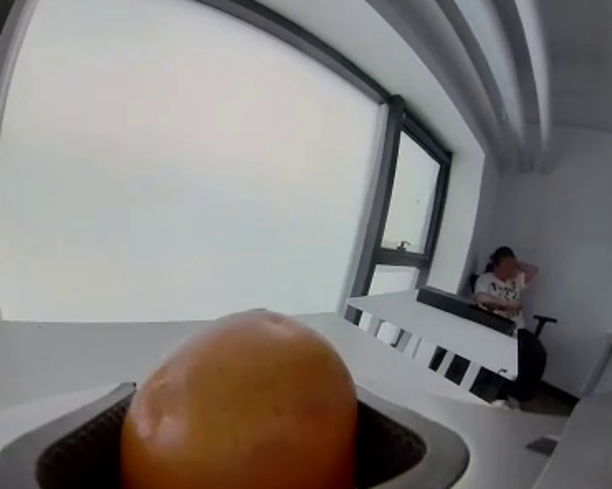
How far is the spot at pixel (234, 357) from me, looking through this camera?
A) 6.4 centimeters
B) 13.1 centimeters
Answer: A
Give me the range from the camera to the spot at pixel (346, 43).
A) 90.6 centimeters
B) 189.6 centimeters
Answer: A
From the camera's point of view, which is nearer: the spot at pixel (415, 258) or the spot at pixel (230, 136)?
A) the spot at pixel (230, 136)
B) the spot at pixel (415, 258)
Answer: A
